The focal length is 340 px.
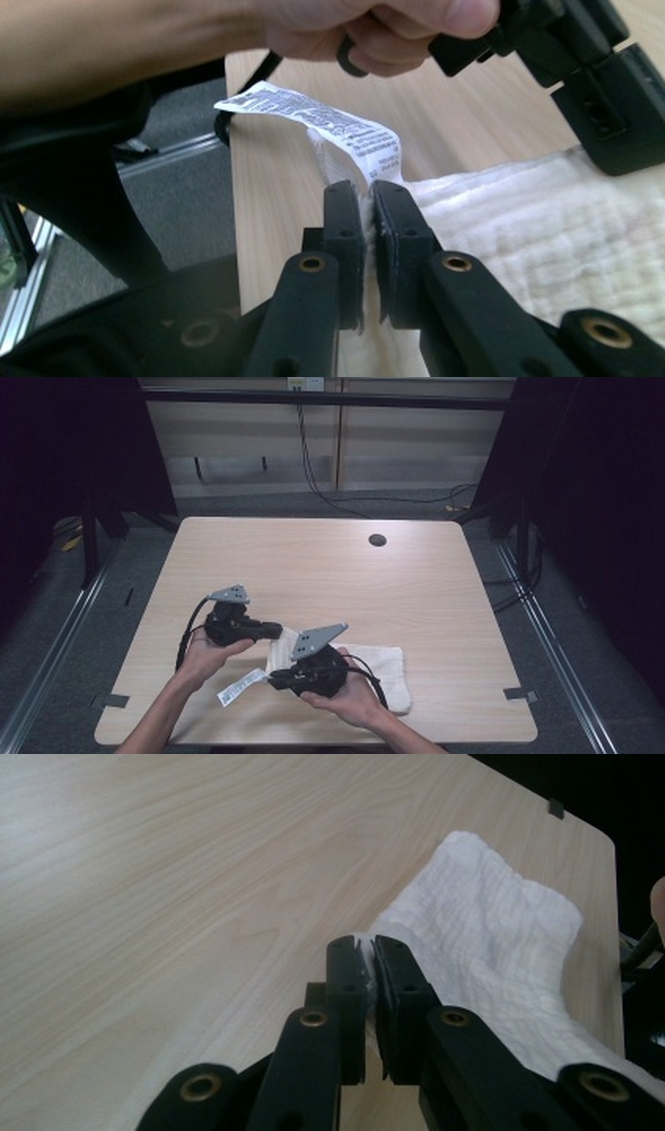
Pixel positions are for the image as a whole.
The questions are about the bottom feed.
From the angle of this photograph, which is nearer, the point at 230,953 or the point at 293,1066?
the point at 293,1066

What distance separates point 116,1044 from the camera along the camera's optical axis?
151mm

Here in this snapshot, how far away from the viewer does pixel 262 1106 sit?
51 millimetres

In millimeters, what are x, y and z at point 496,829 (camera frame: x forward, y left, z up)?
(366, -177, 122)

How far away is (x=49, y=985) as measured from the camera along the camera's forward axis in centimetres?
15.6

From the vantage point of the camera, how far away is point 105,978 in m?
0.165

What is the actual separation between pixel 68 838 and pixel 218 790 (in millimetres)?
112

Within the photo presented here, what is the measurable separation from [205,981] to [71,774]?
18.9 centimetres

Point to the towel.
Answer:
(502, 943)

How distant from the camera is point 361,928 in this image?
231mm

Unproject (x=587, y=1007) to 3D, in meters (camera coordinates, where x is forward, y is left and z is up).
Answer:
(0.250, -0.188, -0.048)

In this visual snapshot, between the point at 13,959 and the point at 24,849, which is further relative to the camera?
the point at 24,849

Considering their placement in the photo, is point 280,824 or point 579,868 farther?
point 579,868

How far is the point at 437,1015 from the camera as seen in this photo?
72 mm

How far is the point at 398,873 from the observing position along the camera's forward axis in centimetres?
27.6

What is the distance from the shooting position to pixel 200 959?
0.185 m

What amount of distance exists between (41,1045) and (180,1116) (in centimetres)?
13.7

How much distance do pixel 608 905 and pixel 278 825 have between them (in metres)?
0.336
